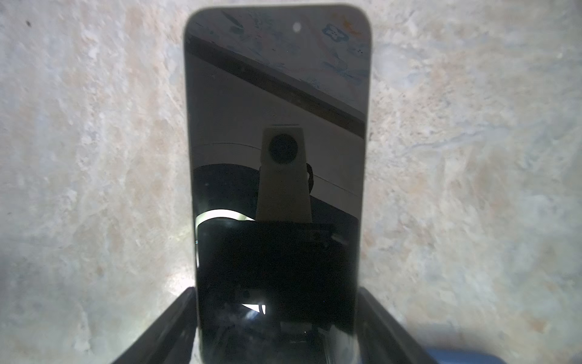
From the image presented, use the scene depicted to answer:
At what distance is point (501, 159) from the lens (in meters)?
0.089

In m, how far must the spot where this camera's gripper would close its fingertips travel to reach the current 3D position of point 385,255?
0.055

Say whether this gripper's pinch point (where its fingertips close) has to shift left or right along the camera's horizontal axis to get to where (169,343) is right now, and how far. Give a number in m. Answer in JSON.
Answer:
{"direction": "left", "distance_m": 0.034}

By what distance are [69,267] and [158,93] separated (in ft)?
0.293

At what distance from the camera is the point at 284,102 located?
79 mm

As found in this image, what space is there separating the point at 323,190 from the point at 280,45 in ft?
0.178

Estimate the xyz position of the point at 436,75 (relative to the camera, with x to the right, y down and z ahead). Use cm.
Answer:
(6.8, -4.2, 8.5)

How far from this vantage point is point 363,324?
8.0 cm

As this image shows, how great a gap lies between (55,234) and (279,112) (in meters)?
0.117

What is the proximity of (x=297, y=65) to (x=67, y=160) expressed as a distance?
108 millimetres

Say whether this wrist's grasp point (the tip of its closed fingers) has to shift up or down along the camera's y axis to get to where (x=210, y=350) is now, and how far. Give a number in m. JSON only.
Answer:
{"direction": "down", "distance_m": 0.021}

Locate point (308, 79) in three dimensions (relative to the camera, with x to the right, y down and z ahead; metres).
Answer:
(0.012, -0.037, 0.078)

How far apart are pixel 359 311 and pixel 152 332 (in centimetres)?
7.7

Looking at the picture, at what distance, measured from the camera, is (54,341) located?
103mm

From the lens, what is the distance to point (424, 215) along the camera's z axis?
0.092m

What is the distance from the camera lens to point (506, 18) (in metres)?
0.082

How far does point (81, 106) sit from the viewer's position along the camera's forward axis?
8.9 cm

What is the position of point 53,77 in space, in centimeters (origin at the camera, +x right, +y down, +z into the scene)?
(-9.6, -4.3, 8.7)

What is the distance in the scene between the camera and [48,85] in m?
0.088

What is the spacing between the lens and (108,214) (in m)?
0.094

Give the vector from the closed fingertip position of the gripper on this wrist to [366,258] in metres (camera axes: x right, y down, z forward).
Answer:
(0.043, -0.017, 0.001)

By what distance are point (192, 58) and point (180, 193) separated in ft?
0.173
